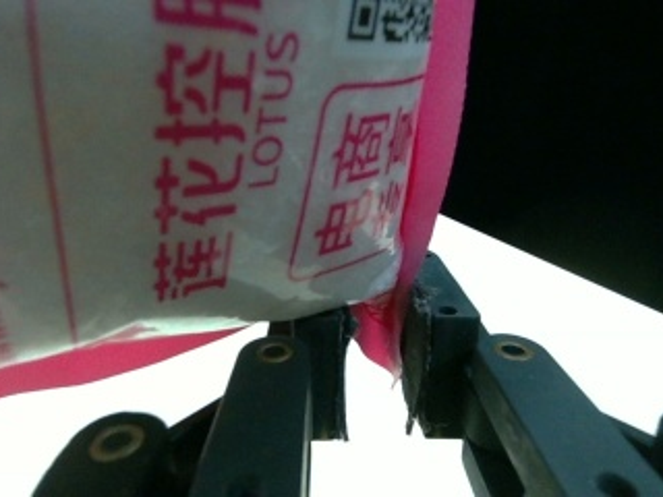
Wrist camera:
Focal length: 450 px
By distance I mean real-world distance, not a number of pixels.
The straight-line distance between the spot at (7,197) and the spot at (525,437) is 66 mm.
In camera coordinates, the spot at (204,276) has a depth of 65 mm.
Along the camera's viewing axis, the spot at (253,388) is 62 mm out.
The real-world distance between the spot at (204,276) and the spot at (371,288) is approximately 31 mm.
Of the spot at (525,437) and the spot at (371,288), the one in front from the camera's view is the spot at (525,437).
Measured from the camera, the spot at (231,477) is 47 mm away.
